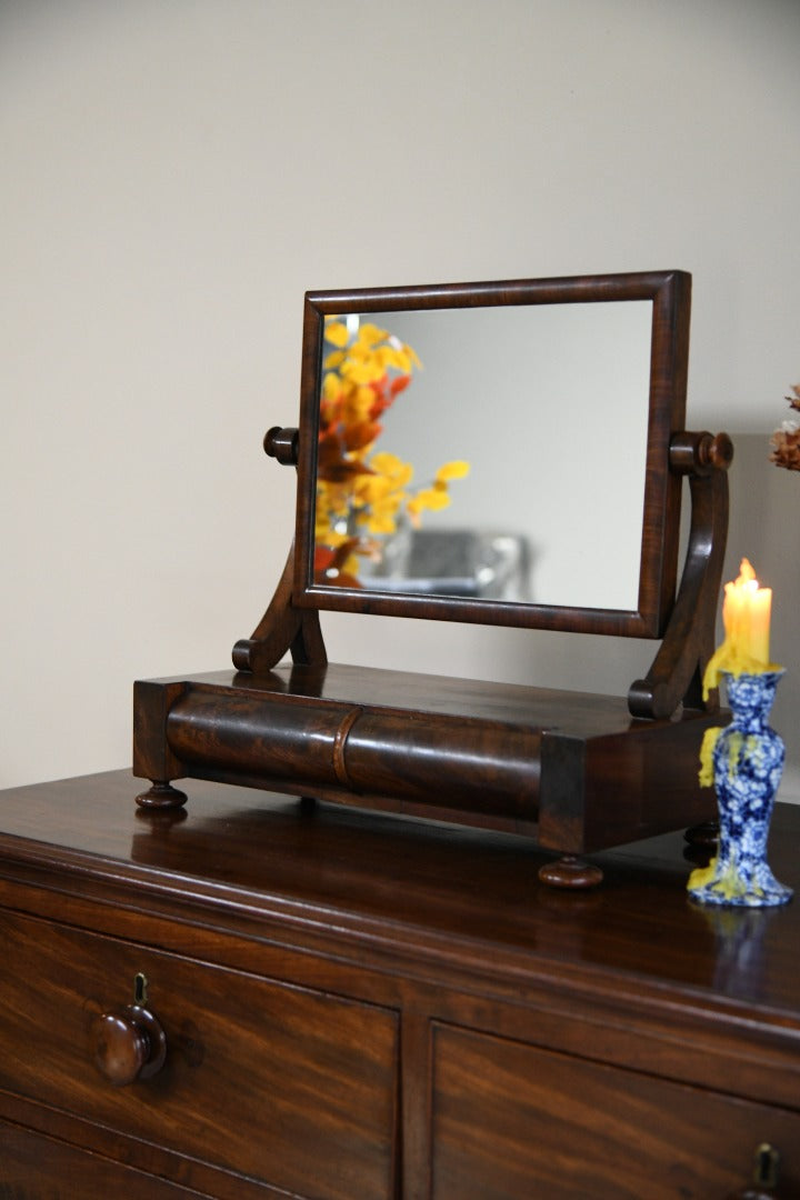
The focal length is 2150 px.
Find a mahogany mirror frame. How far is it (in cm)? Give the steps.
Position in the image: (655, 468)
Edges: (299, 500), (683, 410)
Span in the image = sqrt((683 - 299)**2 + (500 - 410)**2) = 394 px
True span ~ 34.3 cm
Depth = focal length * true span / span in the image = 2150 * 34.3 / 394 = 187.2 cm
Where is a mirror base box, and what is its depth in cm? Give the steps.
Position in the image: (431, 750)
Edges: (138, 717), (709, 789)
Span in the image = sqrt((709 - 138)**2 + (789 - 717)**2) = 576 px
True span ~ 49.0 cm
Depth = focal length * true span / span in the image = 2150 * 49.0 / 576 = 182.9 cm
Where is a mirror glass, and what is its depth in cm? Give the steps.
Position in the image: (479, 455)
Edges: (306, 488), (673, 405)
Span in the image = sqrt((673 - 306)**2 + (488 - 405)**2) = 376 px
True span ~ 33.9 cm
Depth = focal length * true span / span in the image = 2150 * 33.9 / 376 = 193.8 cm
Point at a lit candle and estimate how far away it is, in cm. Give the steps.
Position in the image: (742, 629)
Edges: (707, 695), (751, 567)
Span in the image = sqrt((751 - 707)**2 + (695 - 567)**2) = 135 px
True span ~ 10.8 cm
Depth = focal length * true span / span in the image = 2150 * 10.8 / 135 = 172.0 cm
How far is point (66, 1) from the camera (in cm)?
262.3
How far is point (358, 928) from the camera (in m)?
1.67
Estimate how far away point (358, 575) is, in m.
2.00
